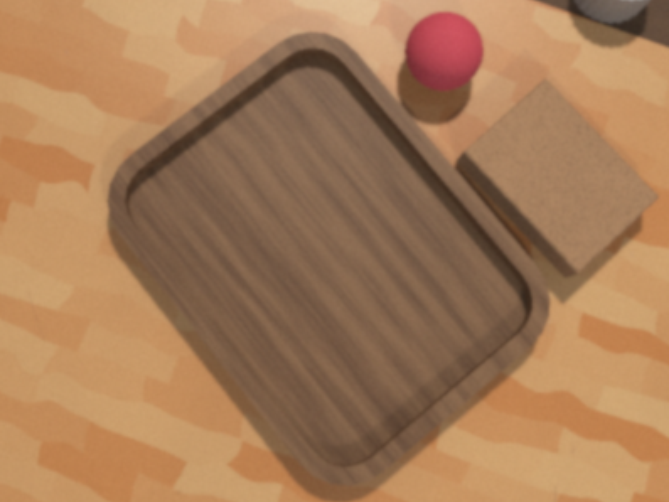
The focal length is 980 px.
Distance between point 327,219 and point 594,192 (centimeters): 11.1
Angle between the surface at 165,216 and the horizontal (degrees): 0
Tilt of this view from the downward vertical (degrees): 8
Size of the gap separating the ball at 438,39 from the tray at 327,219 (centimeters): 1.2
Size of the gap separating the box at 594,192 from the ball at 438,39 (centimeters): 2.1
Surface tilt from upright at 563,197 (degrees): 90
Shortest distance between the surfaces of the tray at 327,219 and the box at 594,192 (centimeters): 0.6
